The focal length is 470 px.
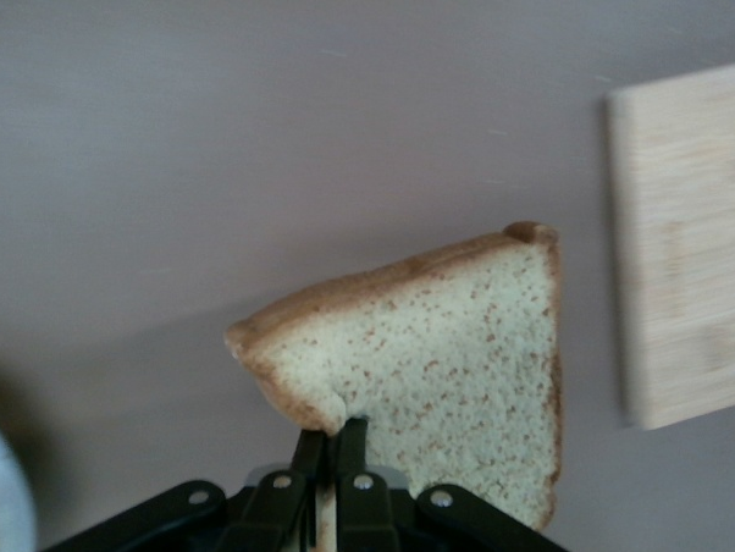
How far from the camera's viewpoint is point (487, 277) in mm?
166

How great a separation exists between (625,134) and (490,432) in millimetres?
216

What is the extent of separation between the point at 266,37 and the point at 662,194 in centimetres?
25.9

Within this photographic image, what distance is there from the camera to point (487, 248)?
16.7 centimetres

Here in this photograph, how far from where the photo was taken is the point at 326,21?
0.843 ft

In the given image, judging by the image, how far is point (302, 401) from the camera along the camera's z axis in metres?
0.15

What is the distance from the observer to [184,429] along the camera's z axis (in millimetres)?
296

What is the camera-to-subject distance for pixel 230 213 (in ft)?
0.89

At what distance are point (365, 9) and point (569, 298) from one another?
222mm

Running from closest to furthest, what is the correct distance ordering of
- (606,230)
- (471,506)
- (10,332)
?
1. (471,506)
2. (10,332)
3. (606,230)

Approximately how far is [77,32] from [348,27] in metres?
0.14

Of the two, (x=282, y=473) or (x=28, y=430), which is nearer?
(x=282, y=473)

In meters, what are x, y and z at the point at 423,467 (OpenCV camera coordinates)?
(0.020, 0.068, 0.168)

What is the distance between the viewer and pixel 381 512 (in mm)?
106

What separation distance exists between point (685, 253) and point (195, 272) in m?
0.31

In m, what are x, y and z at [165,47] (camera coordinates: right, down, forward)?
(-0.106, -0.121, 0.247)

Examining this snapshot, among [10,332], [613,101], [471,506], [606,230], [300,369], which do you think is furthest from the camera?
[606,230]

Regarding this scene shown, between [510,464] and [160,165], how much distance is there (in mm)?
230

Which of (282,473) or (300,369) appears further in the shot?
(300,369)

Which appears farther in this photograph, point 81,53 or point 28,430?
point 28,430

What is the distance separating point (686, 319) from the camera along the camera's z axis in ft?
1.06

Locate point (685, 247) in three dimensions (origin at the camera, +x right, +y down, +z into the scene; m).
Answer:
(0.211, -0.019, 0.310)

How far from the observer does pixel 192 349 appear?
0.936 feet
